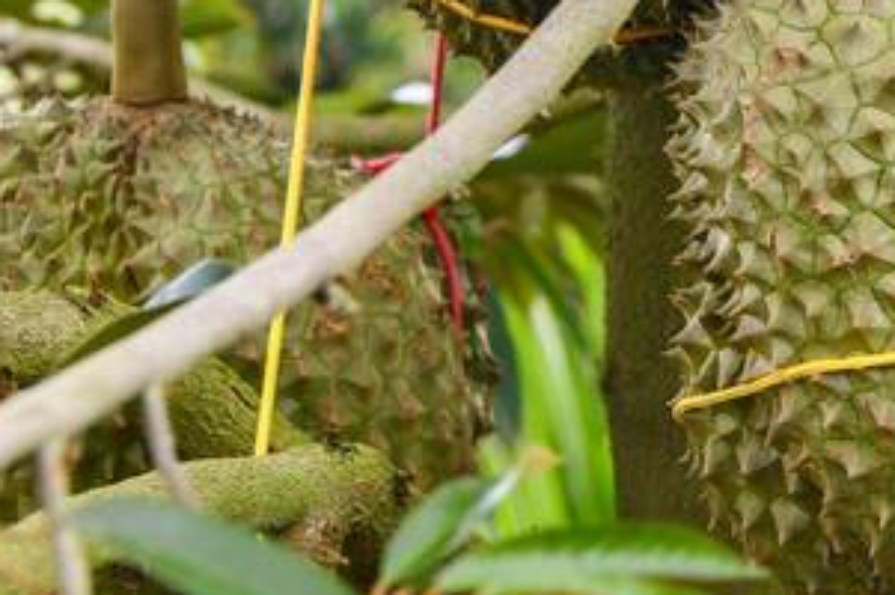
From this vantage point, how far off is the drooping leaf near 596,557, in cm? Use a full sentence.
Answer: From the lens, the drooping leaf near 596,557 is about 104.3 cm away.
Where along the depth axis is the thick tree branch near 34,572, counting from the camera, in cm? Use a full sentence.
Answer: The thick tree branch near 34,572 has a depth from the camera of 112.5 cm.
